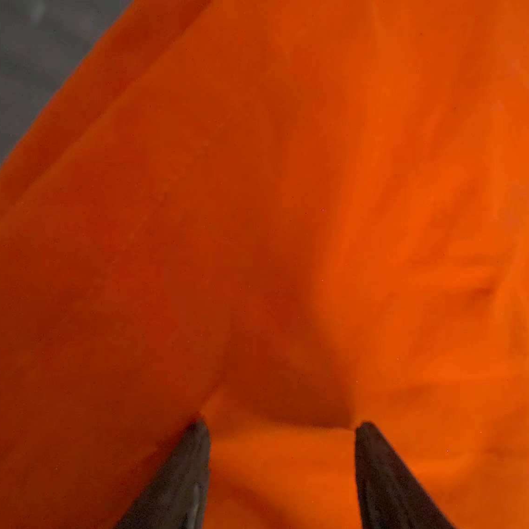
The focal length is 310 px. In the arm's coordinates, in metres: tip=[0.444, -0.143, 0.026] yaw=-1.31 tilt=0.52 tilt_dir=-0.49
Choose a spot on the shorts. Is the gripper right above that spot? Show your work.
Shorts: pixel (303, 192)
Spot straight below the gripper: (273, 442)
Gap right in the picture: about 0.009 m
Gap up in the picture: about 0.070 m
Picture right, in the arm's axes = (cos(yaw), sin(yaw)) = (cos(-1.31), sin(-1.31)) = (0.258, -0.966)
Picture up, in the arm's axes = (-sin(yaw), cos(yaw)) = (0.966, 0.258)
Move = gap right * picture right + gap up * picture up = 0.009 * (0.258, -0.966) + 0.070 * (0.966, 0.258) = (0.070, 0.009) m
Target = tip + move = (0.444, -0.143) + (0.070, 0.009) = (0.514, -0.134) m
Distance to move = sqrt(0.070^2 + 0.009^2) = 0.071 m
Lined up (within 0.02 m)? 0.071 >= 0.02, so no
